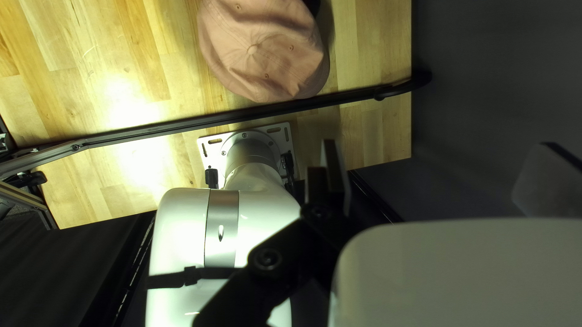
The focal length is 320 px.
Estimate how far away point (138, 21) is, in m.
0.552
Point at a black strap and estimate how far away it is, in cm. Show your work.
Position in the image: (168, 281)
Edge pixels: (147, 284), (234, 267)
Size in pixels = sqrt((234 - 147)^2 + (284 - 267)^2) = 89 px
Actual size ≈ 9.6 cm
Distance = focal length * actual size / size in pixels = 320 * 9.6 / 89 = 34.5 cm
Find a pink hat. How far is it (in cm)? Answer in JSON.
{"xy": [259, 39], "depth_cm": 44.2}
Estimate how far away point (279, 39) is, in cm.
46.0
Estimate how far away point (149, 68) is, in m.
0.582
